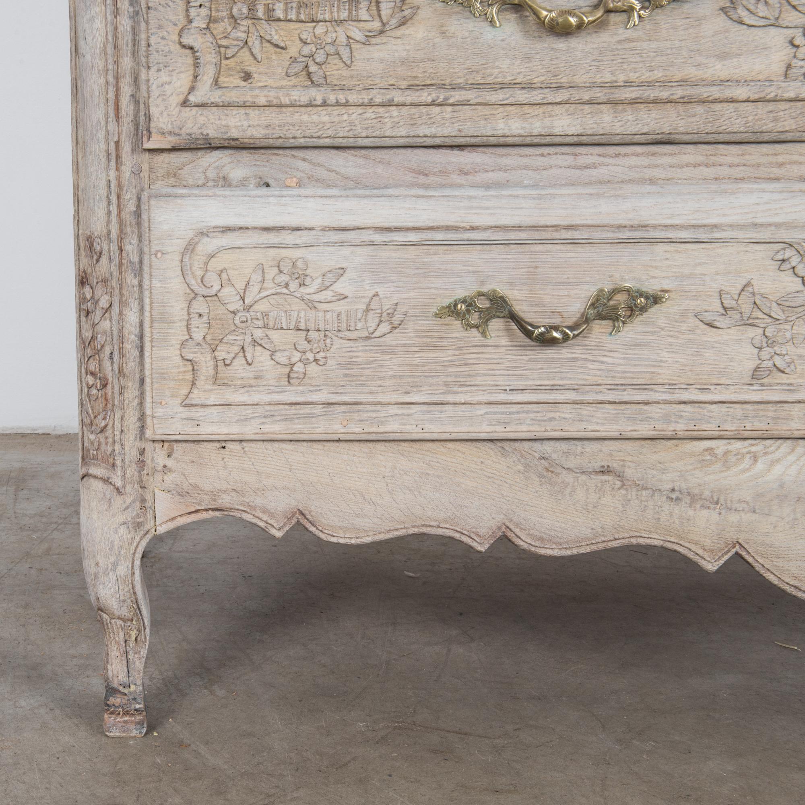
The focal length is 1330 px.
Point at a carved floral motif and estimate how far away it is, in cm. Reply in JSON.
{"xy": [94, 352], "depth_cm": 95.6}
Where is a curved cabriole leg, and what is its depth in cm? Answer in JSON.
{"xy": [115, 603], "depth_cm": 98.3}
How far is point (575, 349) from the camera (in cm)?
94.3
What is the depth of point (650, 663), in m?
1.144
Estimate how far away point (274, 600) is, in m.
1.279
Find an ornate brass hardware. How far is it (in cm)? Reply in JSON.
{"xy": [552, 331], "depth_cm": 92.2}
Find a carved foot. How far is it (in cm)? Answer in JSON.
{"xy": [124, 713], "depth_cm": 100.3}
